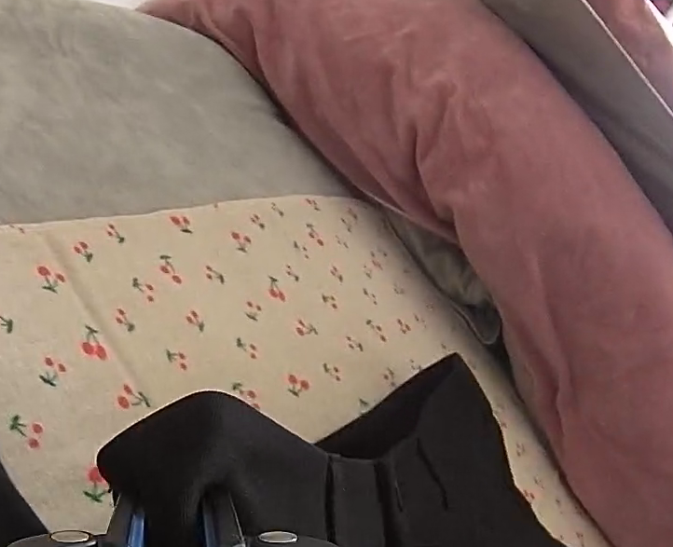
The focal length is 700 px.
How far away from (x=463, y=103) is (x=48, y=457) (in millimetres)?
453

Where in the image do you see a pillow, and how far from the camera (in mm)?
(646, 139), 619 mm

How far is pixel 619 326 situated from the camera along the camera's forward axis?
0.524 meters

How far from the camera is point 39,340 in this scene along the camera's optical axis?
0.263 m

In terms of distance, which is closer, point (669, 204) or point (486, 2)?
point (669, 204)

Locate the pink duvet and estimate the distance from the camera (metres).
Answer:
(460, 139), 0.563 metres

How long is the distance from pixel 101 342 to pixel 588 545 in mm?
430

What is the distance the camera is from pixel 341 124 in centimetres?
59.6

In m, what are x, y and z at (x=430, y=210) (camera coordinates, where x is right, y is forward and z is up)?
(0.080, 0.589, 0.054)

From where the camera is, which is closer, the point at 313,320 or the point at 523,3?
the point at 313,320

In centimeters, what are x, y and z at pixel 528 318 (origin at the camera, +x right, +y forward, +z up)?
(15.7, 55.1, -3.3)

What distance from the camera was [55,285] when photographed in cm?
29.0

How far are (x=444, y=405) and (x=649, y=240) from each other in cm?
27.3

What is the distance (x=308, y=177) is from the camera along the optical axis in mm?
569

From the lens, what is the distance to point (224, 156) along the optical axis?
481mm

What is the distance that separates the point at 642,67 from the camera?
58.4 cm

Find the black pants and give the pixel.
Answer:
[404, 484]

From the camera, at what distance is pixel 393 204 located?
61.6 cm

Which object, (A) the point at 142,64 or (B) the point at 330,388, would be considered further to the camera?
(A) the point at 142,64

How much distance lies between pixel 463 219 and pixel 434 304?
0.267ft
